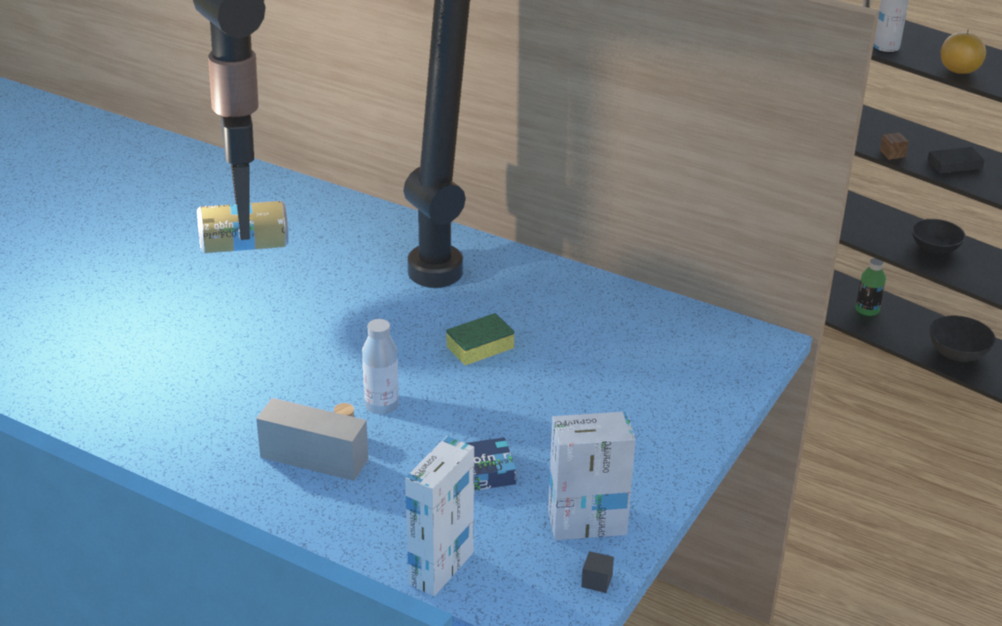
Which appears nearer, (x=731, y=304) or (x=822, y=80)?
(x=822, y=80)

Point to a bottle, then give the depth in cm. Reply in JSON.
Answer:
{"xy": [380, 369], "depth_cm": 201.5}

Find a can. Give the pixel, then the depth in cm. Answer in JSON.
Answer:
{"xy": [227, 228], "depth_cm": 204.5}

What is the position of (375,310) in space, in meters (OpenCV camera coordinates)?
(-0.194, -0.004, 2.267)

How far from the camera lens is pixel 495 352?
2.17 m

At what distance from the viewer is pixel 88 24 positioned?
106.14 inches

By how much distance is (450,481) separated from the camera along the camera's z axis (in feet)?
5.62

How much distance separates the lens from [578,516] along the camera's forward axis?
1.84 metres

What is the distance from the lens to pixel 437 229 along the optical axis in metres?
2.27

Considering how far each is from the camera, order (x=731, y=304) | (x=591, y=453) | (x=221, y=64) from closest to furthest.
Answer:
1. (x=591, y=453)
2. (x=221, y=64)
3. (x=731, y=304)

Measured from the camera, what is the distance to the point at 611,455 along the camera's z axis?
1.79 meters

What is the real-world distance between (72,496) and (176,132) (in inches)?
54.86

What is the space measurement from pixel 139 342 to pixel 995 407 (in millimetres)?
1822

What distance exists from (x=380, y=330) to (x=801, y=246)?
639mm

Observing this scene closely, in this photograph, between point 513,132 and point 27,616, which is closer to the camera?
point 27,616

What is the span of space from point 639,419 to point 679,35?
1.793 feet

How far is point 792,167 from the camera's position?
2098 mm

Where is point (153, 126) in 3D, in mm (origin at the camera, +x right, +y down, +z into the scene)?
(-648, -348, 2744)

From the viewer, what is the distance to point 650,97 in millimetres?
2160
